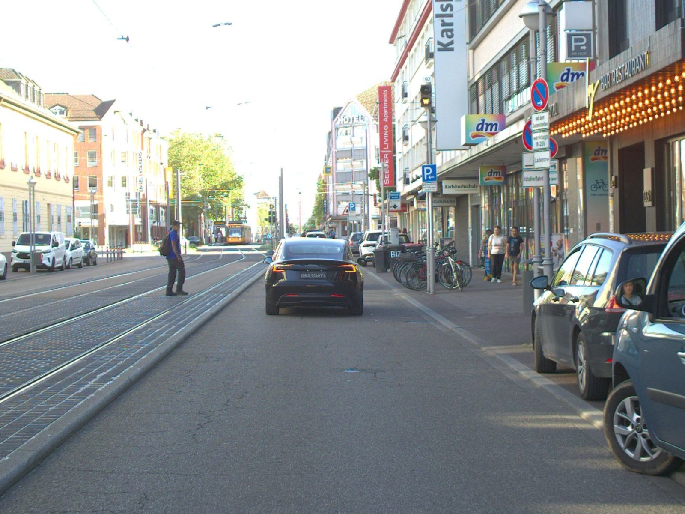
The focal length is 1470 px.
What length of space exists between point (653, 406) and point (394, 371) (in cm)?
767

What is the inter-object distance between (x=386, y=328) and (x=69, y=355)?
739cm

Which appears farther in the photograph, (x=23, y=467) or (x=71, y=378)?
(x=71, y=378)

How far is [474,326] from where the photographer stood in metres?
24.0

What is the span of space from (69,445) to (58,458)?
51 centimetres

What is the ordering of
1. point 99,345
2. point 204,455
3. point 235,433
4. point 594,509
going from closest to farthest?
point 594,509, point 204,455, point 235,433, point 99,345

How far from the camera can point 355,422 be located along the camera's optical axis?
39.1 ft

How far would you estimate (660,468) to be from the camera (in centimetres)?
921

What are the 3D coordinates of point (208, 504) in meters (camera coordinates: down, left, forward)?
(1.39, 0.76, 8.28)

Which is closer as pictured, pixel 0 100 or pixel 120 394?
pixel 120 394

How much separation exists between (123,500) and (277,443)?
8.16ft

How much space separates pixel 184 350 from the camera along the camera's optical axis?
18750mm

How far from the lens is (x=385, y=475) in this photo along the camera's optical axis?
9274mm

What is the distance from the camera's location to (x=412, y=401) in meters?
13.4

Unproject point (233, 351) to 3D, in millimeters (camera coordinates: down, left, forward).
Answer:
(1214, 1417, 19093)

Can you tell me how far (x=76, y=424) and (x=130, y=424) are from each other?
0.71m

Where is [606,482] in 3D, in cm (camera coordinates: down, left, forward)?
(139, -165, 916)

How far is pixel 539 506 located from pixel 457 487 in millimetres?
730

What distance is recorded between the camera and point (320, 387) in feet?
47.7

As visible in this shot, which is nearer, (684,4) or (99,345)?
(99,345)

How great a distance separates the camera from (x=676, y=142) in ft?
88.9

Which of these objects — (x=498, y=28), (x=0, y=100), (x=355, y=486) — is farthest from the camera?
(x=0, y=100)

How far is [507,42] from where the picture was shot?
50.8 meters
